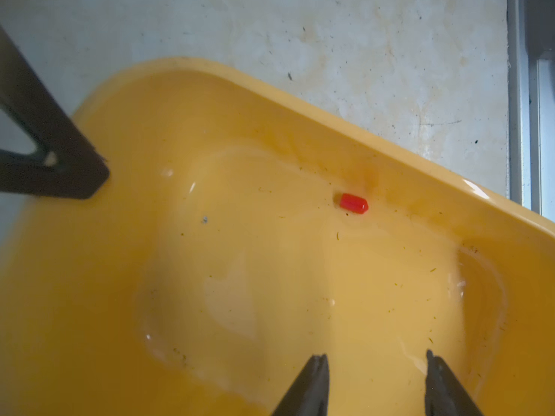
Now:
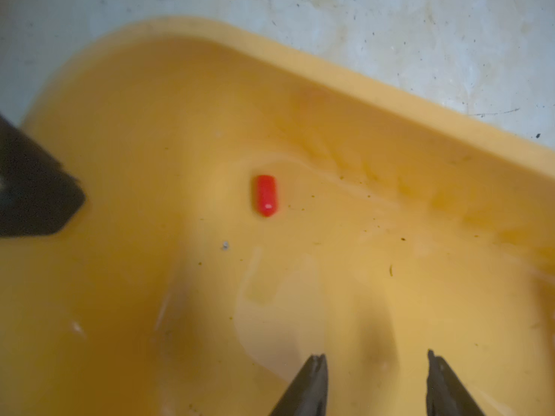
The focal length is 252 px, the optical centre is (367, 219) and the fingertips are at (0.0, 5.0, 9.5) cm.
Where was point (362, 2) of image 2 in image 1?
[338, 39]
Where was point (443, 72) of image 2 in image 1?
[400, 92]
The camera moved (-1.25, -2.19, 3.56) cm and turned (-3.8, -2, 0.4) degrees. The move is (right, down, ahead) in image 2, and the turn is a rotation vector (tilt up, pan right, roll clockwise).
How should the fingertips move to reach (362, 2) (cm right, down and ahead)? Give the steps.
Same point in image 1: (338, 39)
Lens distortion: small
With the camera's turn undone = (338, 39) rotated by (3.8, 2, -0.4) degrees = (344, 13)
Shift in x = 344 - 362 = -18 px
Pixels from centre = 344 - 367 = -23 px
Depth = (focal length × move right - pixels from centre × move ahead) / shift = (252 × (-1.25) - (-23) × 3.56) / (-18) = (-315 - (-81.88)) / (-18) = -233.12 / (-18) = 13.0 cm
Right of the camera ≈ -0.3 cm
Down from the camera ≈ -10.5 cm
Offset = (right, down, depth) - fingertips = (-0.3, -10.5, 13.0) - (0.0, 5.0, 9.5) = (-0.3, -15.5, 3.5) cm
Would the fingertips close on that exact spot? no
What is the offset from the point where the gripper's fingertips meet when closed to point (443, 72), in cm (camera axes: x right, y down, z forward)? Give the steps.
Same point in image 1: (400, 92)
Lens distortion: small
With the camera's turn undone = (400, 92) rotated by (3.8, 2, -0.4) degrees = (409, 69)
Shift in x = 409 - 443 = -34 px
Pixels from centre = 409 - 367 = 42 px
Depth = (focal length × move right - pixels from centre × move ahead) / shift = (252 × (-1.25) - 42 × 3.56) / (-34) = (-315 - 149.52) / (-34) = -464.52 / (-34) = 13.7 cm
Right of the camera ≈ 4.1 cm
Down from the camera ≈ -7.5 cm
Offset = (right, down, depth) - fingertips = (4.1, -7.5, 13.7) - (0.0, 5.0, 9.5) = (4.1, -12.5, 4.2) cm
Would the fingertips close on that exact spot? no
